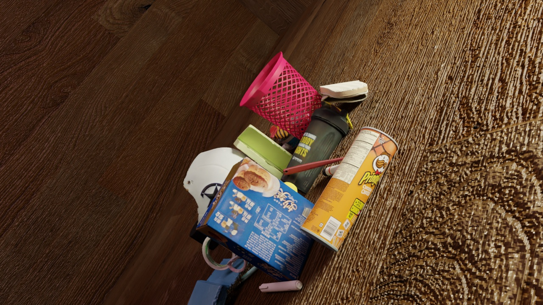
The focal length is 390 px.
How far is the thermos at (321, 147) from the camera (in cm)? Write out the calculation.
Edge pixels: (339, 108), (289, 182)
Actual size parallel to the image plane ~ 21.3 cm
Apparent size = sqrt((339 - 289)**2 + (182 - 108)**2) = 89 px
Distance = focal length * actual size / apparent size = 390 * 21.3 / 89 = 93.3 cm
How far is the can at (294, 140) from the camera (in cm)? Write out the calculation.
Edge pixels: (310, 113), (289, 151)
Actual size parallel to the image plane ~ 14.0 cm
Apparent size = sqrt((310 - 289)**2 + (151 - 113)**2) = 43 px
Distance = focal length * actual size / apparent size = 390 * 14.0 / 43 = 127.0 cm
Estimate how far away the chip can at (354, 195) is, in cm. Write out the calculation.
Edge pixels: (383, 132), (317, 241)
Actual size parallel to the image plane ~ 22.5 cm
Apparent size = sqrt((383 - 317)**2 + (241 - 132)**2) = 127 px
Distance = focal length * actual size / apparent size = 390 * 22.5 / 127 = 69.1 cm
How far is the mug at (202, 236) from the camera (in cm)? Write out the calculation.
Edge pixels: (191, 228), (213, 249)
Actual size parallel to the image plane ~ 10.0 cm
Apparent size = sqrt((213 - 191)**2 + (249 - 228)**2) = 30 px
Distance = focal length * actual size / apparent size = 390 * 10.0 / 30 = 130.0 cm
